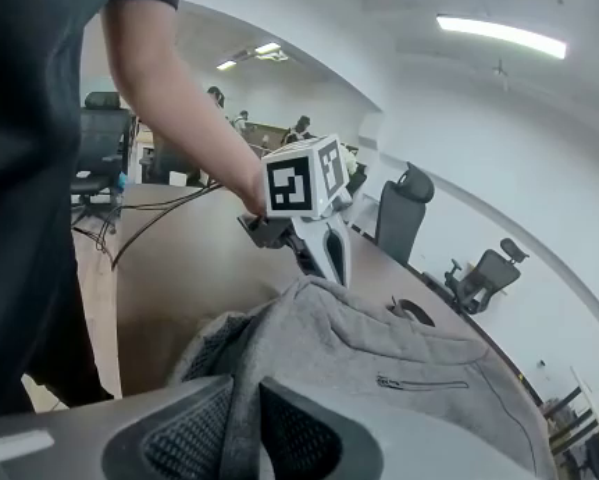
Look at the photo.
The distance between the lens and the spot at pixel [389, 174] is 3.5 metres.
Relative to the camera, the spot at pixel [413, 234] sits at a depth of 1.3 metres.
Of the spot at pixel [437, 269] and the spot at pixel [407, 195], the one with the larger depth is the spot at pixel [437, 269].
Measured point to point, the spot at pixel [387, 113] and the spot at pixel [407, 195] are 3.1 metres apart.
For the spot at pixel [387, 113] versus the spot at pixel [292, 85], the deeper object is the spot at pixel [292, 85].
